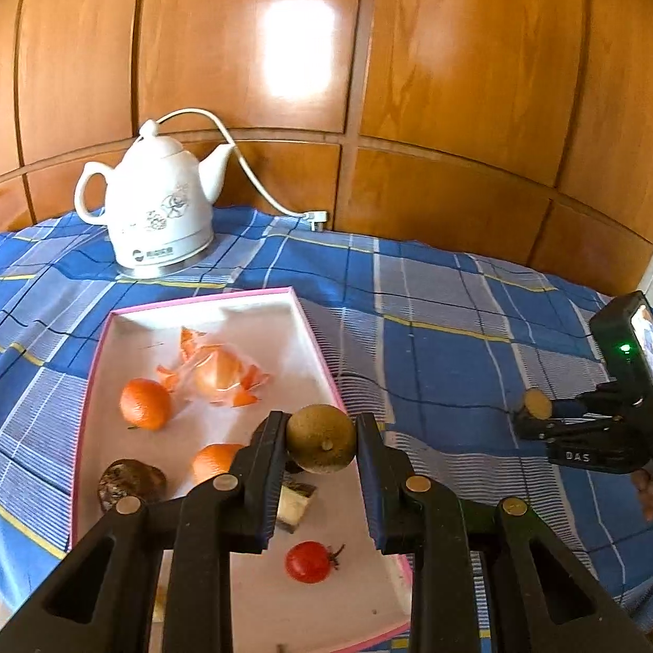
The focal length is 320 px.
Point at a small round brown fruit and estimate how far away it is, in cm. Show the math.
Location: (320, 433)
Opposite edges: (320, 404), (320, 473)
Span in pixels = 473 - 404 = 69 px
Physical span ≈ 2.5 cm
Distance = focal length × physical span / span in pixels = 320 × 2.5 / 69 = 11.6 cm
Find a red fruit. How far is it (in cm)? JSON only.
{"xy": [309, 561], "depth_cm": 14.2}
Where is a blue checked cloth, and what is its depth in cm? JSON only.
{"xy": [434, 341], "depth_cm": 33.1}
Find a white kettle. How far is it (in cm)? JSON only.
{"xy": [163, 194], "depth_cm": 31.9}
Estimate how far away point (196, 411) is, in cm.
23.2
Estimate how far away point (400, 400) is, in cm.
26.6
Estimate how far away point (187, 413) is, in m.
0.229
